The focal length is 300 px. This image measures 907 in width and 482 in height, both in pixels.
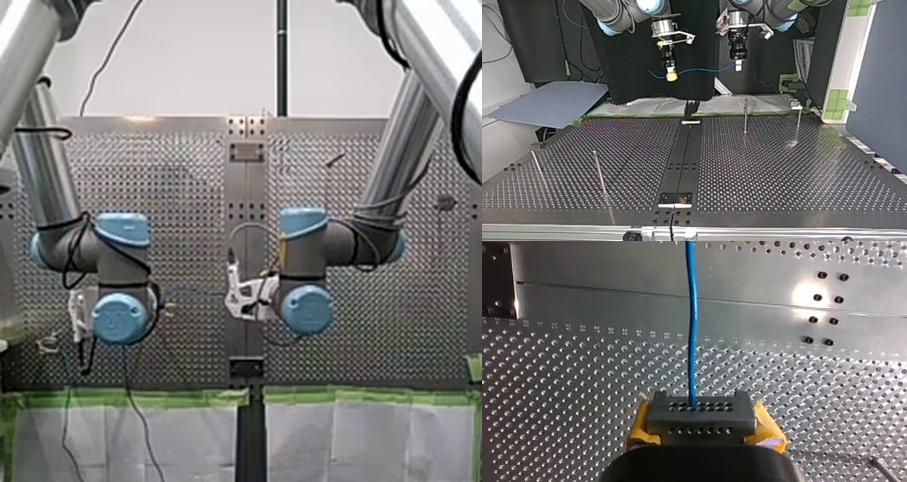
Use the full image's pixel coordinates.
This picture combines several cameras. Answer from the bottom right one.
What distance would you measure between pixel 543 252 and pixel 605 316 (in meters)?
0.11

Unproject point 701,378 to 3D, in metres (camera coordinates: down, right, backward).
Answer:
(0.014, 0.008, -0.458)

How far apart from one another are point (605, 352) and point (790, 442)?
32.5cm

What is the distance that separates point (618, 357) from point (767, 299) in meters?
0.23

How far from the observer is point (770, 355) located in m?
0.45

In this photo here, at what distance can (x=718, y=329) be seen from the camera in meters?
0.43

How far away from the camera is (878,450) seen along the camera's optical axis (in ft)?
1.64

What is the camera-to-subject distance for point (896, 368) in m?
0.46

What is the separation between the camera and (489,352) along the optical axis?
0.44 metres

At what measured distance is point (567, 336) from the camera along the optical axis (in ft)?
1.43

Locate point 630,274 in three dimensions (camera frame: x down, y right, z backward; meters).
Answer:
(-0.129, -0.088, -0.411)

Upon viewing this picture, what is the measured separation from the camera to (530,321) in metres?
0.43

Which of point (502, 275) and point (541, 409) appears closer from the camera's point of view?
point (502, 275)

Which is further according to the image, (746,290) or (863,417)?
(863,417)

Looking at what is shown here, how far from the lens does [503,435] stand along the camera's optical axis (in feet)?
1.59

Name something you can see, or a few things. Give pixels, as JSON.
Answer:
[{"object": "cable", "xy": [691, 316]}]

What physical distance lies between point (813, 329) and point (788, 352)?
4.7 cm

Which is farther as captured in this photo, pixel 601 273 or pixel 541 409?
pixel 541 409
